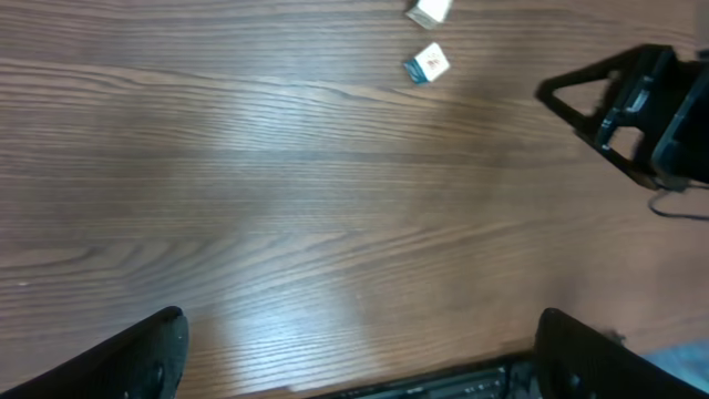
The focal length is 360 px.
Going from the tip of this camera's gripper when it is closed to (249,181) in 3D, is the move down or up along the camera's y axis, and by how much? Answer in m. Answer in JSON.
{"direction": "up", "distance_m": 0.053}

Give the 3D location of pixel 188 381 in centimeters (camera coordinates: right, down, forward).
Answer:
(-17.9, 19.4, 38.2)

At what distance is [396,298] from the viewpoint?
0.453 meters

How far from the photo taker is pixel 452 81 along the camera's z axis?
0.428 metres

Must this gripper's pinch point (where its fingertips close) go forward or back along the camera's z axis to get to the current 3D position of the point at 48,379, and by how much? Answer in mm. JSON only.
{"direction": "back", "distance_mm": 35}

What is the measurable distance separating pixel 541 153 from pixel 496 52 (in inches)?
5.97

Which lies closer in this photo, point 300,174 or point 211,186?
point 211,186

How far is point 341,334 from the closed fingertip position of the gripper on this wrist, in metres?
0.364

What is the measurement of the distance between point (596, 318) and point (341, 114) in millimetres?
544

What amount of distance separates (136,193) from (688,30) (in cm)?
79.1

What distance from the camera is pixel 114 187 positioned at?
1.078 ft

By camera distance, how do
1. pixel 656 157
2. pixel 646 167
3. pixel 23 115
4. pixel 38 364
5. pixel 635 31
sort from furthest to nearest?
pixel 635 31
pixel 38 364
pixel 23 115
pixel 646 167
pixel 656 157

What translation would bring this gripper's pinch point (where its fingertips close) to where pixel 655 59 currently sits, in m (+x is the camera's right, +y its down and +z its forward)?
(0.186, -0.121, 0.126)

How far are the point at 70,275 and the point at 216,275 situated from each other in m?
0.127

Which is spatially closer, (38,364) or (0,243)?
(0,243)

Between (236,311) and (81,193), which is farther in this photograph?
(236,311)

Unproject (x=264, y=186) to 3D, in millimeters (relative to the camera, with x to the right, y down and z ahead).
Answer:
(-96, -14, 375)

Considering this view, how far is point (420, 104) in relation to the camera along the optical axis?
1.374 ft

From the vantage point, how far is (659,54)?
0.723 ft

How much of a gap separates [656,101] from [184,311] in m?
0.434

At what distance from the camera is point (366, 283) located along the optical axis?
1.428ft

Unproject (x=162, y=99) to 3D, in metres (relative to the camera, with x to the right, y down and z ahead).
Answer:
(-0.179, -0.093, 0.329)

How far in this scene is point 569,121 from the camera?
260mm

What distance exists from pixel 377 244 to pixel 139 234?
250mm

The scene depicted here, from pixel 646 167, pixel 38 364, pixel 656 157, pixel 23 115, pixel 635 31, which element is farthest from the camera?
pixel 635 31

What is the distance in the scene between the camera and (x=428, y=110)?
16.67 inches

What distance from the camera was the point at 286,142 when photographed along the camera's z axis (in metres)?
0.374
